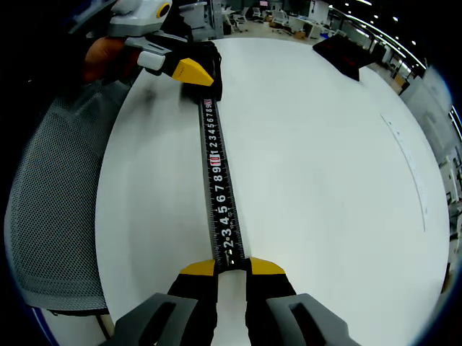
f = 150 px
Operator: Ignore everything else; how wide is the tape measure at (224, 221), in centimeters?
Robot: 2 cm wide.
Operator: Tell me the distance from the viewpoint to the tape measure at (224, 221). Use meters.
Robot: I'd say 0.12 m.
